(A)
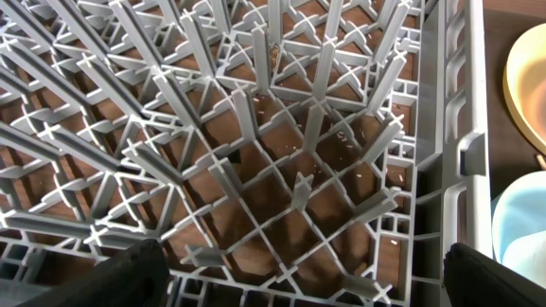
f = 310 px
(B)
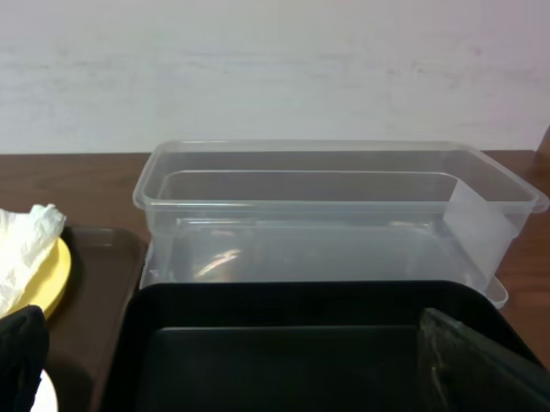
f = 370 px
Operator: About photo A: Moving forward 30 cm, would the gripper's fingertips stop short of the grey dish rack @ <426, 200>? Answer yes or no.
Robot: no
